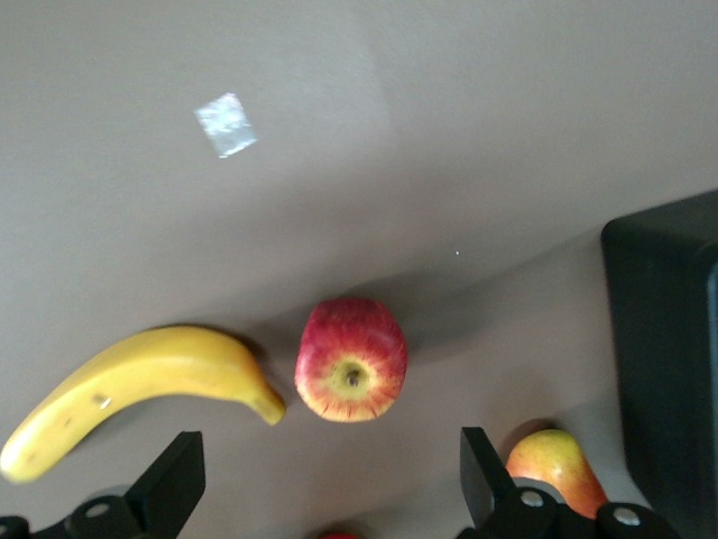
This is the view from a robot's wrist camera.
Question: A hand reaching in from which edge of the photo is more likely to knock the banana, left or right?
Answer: left

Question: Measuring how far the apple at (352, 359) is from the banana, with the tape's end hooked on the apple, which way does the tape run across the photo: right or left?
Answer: left

